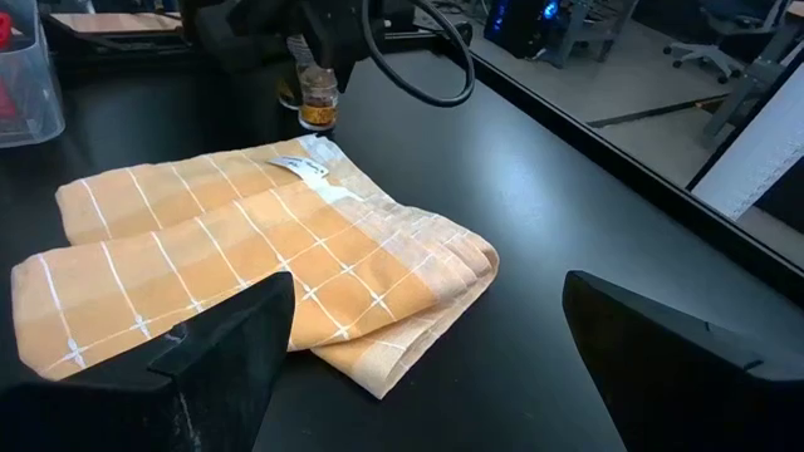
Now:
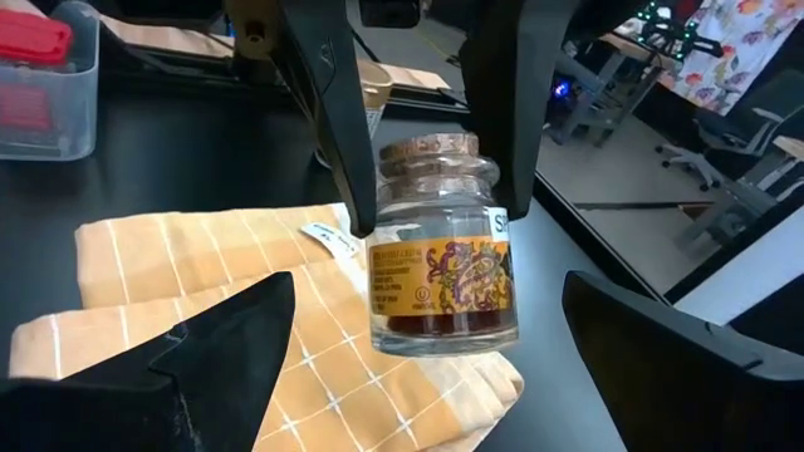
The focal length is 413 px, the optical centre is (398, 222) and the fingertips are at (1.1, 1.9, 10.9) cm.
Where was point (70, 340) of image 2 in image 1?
[61, 272]
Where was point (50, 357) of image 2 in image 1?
[45, 286]
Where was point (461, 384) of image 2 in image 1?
[429, 258]
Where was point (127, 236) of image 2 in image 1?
[103, 190]
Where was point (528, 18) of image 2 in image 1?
out of view
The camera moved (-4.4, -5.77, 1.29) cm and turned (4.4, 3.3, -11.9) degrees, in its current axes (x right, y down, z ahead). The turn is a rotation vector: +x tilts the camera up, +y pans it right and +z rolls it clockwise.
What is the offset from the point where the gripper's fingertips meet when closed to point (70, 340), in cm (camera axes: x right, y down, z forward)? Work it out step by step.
Same point in image 1: (61, 272)
Lens distortion: small
Corrected for the turn = (61, 272) rotated by (-4.4, -3.3, 11.9) degrees = (11, 230)
Disparity in y = 230 - 340 = -110 px
Pixels from centre = 230 - 222 = 8 px
Depth = (focal length · move down - pixels from centre · move ahead) / disparity = (413 · (-5.77) - 8 · 1.29) / (-110) = (-2383.01 - 10.32) / (-110) = -2393.33 / (-110) = 21.8 cm
Right of the camera ≈ -17.6 cm
Down from the camera ≈ 6.3 cm
Offset = (right, down, depth) - fingertips = (-17.6, 6.3, 21.8) - (1.1, 1.9, 10.9) = (-18.7, 4.4, 10.9) cm
If I closed now, would that point be between the fingertips? no
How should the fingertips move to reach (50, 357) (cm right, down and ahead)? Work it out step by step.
Same point in image 1: (45, 286)
Lens distortion: small
Corrected for the turn = (45, 286) rotated by (-4.4, -3.3, 11.9) degrees = (-11, 241)
Disparity in y = 241 - 357 = -116 px
Pixels from centre = 241 - 222 = 19 px
Depth = (focal length · move down - pixels from centre · move ahead) / disparity = (413 · (-5.77) - 19 · 1.29) / (-116) = (-2383.01 - 24.51) / (-116) = -2407.52 / (-116) = 20.8 cm
Right of the camera ≈ -17.8 cm
Down from the camera ≈ 6.9 cm
Offset = (right, down, depth) - fingertips = (-17.8, 6.9, 20.8) - (1.1, 1.9, 10.9) = (-18.9, 5.0, 9.9) cm
If I closed now, would that point be between the fingertips? no
